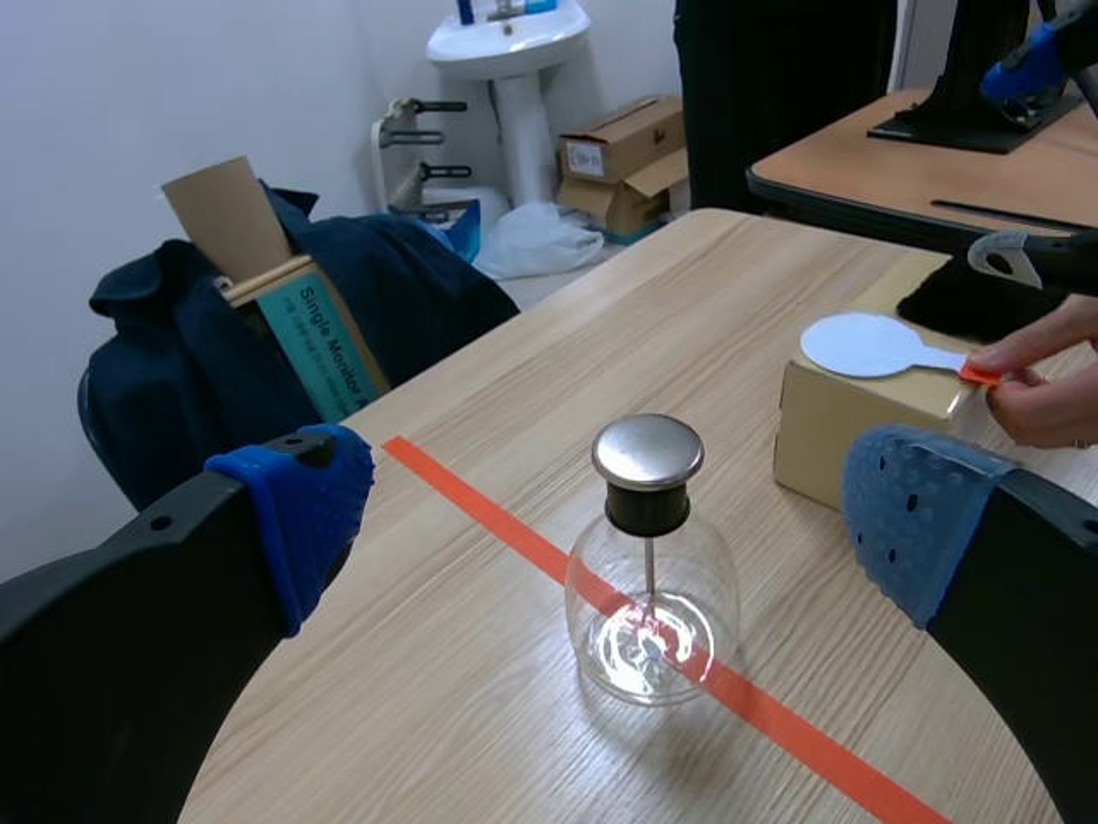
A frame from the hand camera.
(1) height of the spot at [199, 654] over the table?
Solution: Its height is 0.291 m.
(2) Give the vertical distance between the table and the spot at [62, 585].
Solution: It's 0.312 m up.
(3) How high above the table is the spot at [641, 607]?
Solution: It's 0.074 m up.
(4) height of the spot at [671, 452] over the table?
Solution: Its height is 0.154 m.
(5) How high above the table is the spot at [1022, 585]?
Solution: It's 0.281 m up.
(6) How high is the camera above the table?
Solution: It's 0.356 m up.
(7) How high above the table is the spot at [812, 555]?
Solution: It's 0.000 m up.
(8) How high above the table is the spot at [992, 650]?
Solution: Its height is 0.270 m.
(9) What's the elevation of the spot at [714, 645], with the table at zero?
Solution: It's 0.037 m up.
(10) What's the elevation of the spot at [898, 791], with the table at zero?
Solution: It's 0.000 m up.
